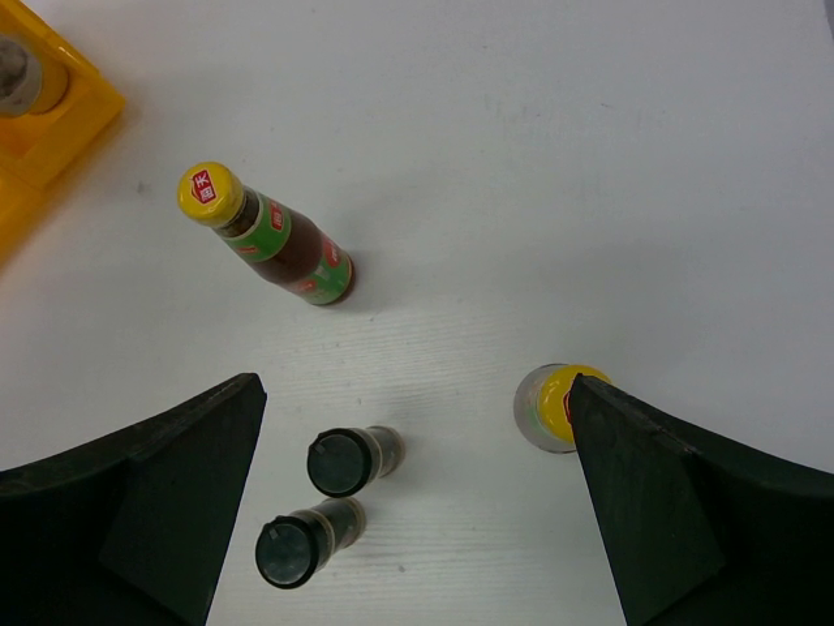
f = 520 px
The real width of the yellow cap located at (210, 188) is roughly 0.03 m.
Seen from the camera, of the yellow-capped sauce bottle located at (274, 238) and the yellow cap located at (210, 188) the further one is the yellow-capped sauce bottle.
Seen from the camera, the tiny black-capped spice jar located at (345, 457) lies at a depth of 0.31 m.
